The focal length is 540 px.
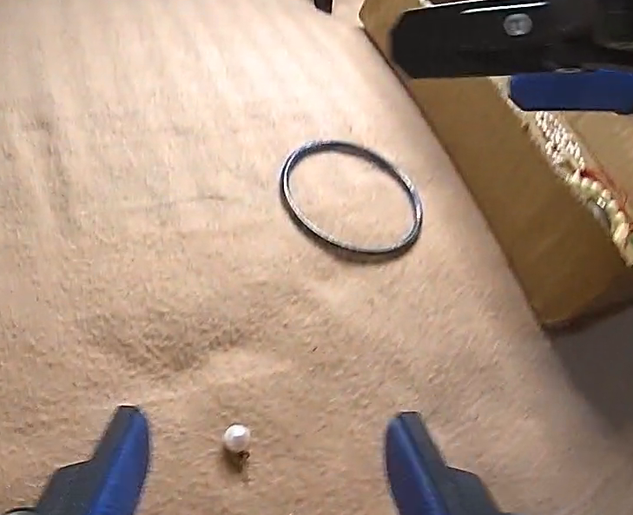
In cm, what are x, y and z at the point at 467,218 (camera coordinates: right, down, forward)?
(8.0, -2.1, 27.6)

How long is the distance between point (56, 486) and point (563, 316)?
0.233 meters

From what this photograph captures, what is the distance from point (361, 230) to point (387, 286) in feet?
0.097

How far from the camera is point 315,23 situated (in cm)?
34.7

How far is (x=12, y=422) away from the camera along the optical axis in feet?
0.479

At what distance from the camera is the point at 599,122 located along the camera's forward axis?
14.41 inches

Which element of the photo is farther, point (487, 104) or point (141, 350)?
point (487, 104)

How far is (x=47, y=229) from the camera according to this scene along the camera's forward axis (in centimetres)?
19.0

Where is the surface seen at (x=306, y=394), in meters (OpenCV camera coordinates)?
(-0.003, 0.050, 0.190)

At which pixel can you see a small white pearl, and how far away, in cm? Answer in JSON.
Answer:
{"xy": [235, 437], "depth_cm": 16.6}

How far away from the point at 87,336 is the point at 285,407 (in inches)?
2.93

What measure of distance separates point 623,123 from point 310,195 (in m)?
0.268

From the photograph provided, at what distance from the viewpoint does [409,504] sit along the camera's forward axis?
9.7cm

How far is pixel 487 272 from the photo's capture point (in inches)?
10.21

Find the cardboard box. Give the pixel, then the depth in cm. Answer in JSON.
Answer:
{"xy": [504, 155], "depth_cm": 25.3}

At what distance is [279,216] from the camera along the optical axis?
23.2 cm

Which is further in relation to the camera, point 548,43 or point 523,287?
point 523,287

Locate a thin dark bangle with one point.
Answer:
(371, 251)

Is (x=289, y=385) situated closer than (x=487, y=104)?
Yes

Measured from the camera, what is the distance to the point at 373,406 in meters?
0.197
